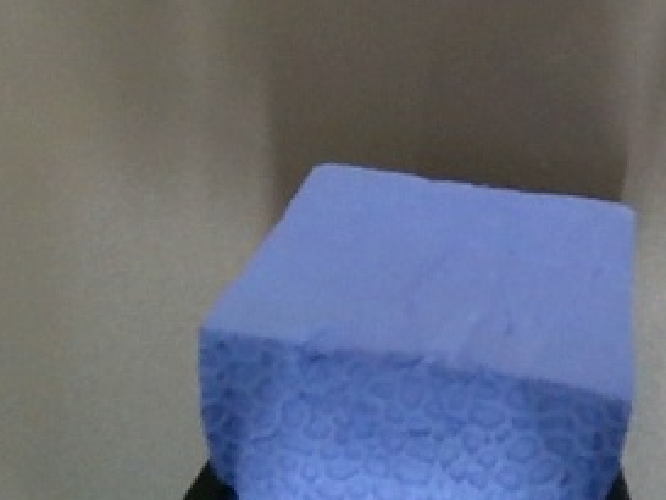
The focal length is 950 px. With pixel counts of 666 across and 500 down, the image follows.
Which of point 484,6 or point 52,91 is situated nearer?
point 484,6

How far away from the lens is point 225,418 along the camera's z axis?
0.132m

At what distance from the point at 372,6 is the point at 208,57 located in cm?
3.7

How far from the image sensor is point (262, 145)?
198 millimetres

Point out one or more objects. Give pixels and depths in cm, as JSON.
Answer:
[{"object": "purple block", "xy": [425, 410], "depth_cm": 12.2}]

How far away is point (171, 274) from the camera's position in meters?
0.218

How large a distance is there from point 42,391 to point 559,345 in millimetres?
158

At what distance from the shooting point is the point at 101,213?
218 millimetres

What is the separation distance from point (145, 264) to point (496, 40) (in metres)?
0.095

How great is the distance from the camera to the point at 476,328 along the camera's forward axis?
12.4 centimetres

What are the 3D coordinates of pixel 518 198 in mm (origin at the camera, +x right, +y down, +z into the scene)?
(31, -8, 153)

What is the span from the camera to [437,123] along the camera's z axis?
0.182 meters

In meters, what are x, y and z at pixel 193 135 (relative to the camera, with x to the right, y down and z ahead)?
(-0.028, -0.024, 0.203)

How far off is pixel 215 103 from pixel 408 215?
6.5 centimetres

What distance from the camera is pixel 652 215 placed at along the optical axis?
0.173 metres

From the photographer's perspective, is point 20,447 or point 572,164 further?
point 20,447

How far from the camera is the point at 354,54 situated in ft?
0.601

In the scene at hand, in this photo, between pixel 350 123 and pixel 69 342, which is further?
pixel 69 342
